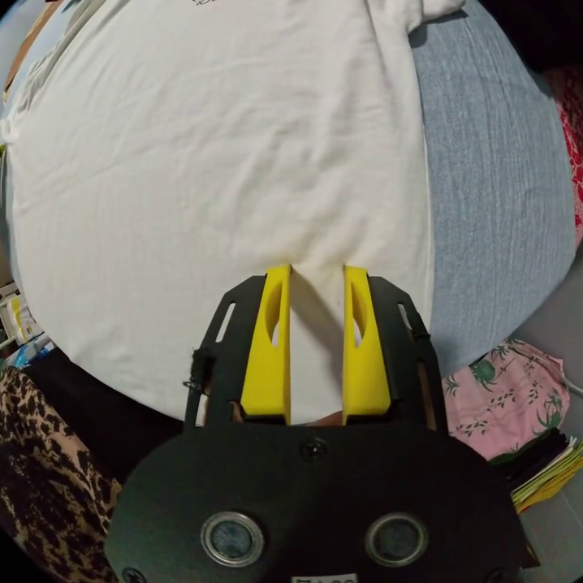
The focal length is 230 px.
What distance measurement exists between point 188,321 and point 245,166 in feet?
0.464

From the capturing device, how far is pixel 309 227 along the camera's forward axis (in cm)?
16.2

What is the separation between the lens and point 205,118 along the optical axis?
139 mm

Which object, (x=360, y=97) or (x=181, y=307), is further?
(x=181, y=307)

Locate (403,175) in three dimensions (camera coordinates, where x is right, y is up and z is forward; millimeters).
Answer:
(83, 88, 144)

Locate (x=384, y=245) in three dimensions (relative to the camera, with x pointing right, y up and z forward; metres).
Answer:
(0.072, 0.035, 0.163)

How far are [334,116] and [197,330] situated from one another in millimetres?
211

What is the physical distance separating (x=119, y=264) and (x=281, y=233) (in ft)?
0.529

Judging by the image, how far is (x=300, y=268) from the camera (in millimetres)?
174

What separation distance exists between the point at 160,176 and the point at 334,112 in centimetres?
14.5

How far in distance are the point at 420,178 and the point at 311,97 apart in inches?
4.07

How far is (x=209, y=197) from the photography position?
160 mm

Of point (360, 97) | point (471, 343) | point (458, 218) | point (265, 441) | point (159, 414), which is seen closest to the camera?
point (265, 441)

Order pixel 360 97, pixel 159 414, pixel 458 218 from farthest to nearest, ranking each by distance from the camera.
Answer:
1. pixel 159 414
2. pixel 458 218
3. pixel 360 97

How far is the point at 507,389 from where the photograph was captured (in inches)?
19.78

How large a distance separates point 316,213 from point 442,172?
0.384 ft

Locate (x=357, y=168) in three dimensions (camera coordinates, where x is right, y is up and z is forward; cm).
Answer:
(4.7, 8.9, 14.5)

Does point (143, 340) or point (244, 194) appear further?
point (143, 340)

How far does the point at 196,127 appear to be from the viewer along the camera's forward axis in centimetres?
14.2

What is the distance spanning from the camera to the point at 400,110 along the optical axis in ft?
0.408

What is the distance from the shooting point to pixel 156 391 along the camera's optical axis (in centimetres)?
24.0

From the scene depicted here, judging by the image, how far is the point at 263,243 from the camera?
16.9cm

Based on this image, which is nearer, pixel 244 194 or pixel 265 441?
pixel 265 441
